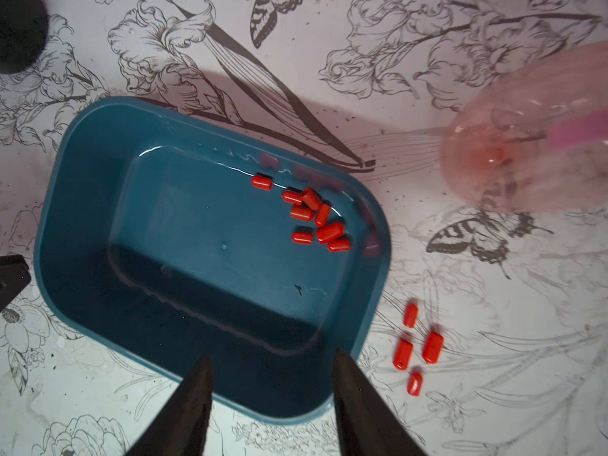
The camera's distance to the spot at pixel (450, 326) comes out to 23.3 centimeters.
From the viewpoint of this photo, the spot at pixel (170, 299) is 23.0 centimeters away.
For the spot at pixel (553, 369) versus the spot at pixel (249, 412), the deeper object is the spot at pixel (553, 369).
The spot at pixel (14, 178) sits 23.5 centimeters from the camera.
The camera sees the spot at pixel (74, 162) at a depth of 17.6 centimeters.
